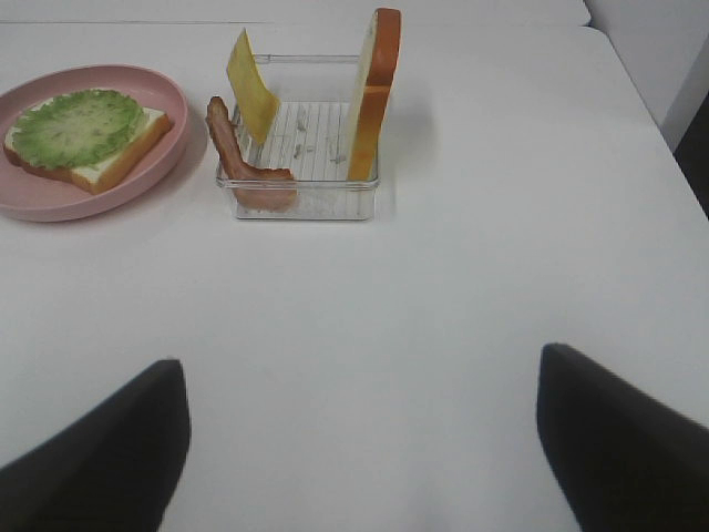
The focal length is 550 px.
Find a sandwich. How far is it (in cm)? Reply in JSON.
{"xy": [84, 137], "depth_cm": 50.7}
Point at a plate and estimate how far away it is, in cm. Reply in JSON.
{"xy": [33, 198], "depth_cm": 49.1}
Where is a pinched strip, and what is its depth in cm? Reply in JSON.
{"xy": [277, 200], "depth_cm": 46.2}
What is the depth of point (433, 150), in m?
0.538
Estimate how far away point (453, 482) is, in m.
0.335
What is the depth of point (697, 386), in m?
0.374
